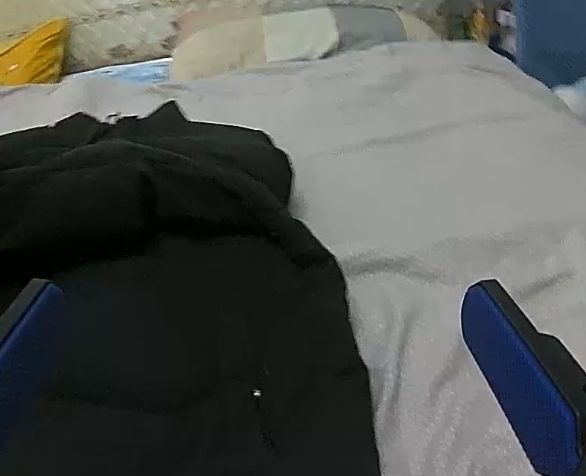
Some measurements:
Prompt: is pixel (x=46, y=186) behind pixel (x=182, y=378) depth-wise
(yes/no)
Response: Yes.

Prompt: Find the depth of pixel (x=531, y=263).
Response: 40.7 centimeters.

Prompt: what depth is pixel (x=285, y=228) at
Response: 40.4 centimeters.

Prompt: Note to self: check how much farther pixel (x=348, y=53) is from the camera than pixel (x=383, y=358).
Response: 57.5 centimeters.

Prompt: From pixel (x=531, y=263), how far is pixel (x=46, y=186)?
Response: 44.2 centimeters.

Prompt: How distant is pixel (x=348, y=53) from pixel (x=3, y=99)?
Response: 80.6 centimeters.

